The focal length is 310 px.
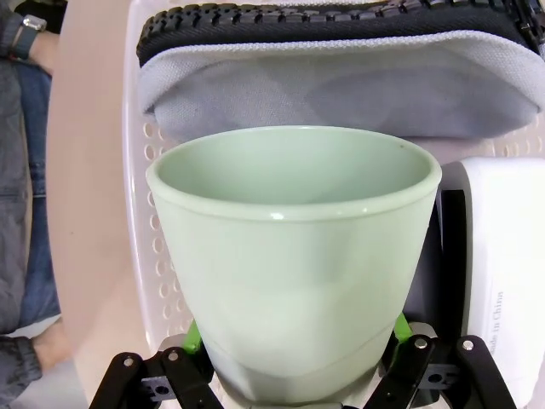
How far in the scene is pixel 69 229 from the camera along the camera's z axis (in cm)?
25.1

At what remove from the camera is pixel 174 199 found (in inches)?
2.53

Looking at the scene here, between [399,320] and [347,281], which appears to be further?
[399,320]

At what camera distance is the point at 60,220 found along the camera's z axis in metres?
0.25

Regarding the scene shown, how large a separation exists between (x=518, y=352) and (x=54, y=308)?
444 mm

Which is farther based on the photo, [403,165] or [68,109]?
[68,109]

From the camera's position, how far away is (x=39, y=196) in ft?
0.84

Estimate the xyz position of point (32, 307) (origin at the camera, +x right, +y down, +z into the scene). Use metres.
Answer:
(-0.293, 0.104, 0.272)

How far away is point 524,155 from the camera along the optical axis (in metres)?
0.16

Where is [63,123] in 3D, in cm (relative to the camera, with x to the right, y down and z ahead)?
(-21.5, -9.5, 24.4)

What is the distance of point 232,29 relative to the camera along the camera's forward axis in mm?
96

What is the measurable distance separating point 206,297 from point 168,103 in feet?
0.32

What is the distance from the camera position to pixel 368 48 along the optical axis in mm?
91

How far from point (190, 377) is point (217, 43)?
4.56 inches

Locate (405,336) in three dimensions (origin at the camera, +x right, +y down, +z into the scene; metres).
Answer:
(0.047, 0.043, 0.101)

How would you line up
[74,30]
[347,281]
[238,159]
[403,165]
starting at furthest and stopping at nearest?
[74,30] → [238,159] → [403,165] → [347,281]

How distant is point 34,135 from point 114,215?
148mm

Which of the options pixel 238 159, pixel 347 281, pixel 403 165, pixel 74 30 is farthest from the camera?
pixel 74 30

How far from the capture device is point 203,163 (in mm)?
112

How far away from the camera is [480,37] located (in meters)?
0.08

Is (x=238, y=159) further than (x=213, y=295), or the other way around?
(x=238, y=159)

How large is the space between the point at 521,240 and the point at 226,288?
0.389 ft

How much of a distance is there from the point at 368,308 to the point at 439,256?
100 millimetres
